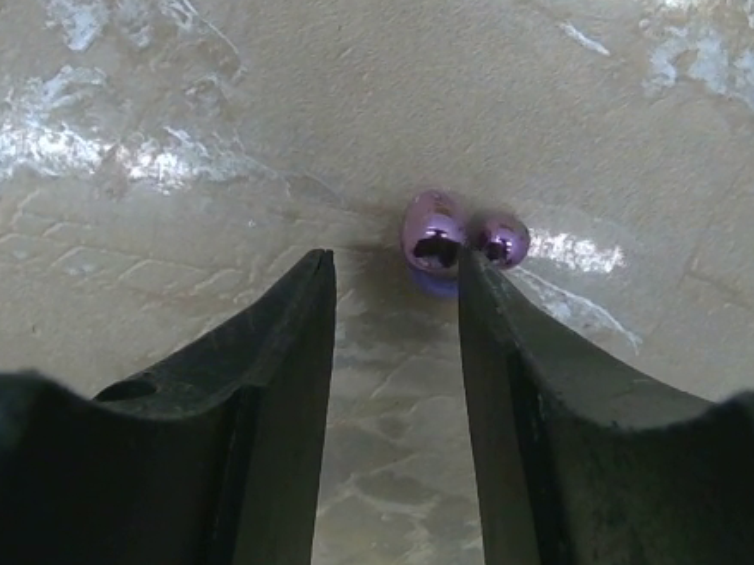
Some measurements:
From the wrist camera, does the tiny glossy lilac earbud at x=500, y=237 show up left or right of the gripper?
right
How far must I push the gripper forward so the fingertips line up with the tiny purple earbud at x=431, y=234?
~0.6 centimeters
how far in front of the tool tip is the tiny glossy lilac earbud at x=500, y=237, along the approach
~0.8 centimeters
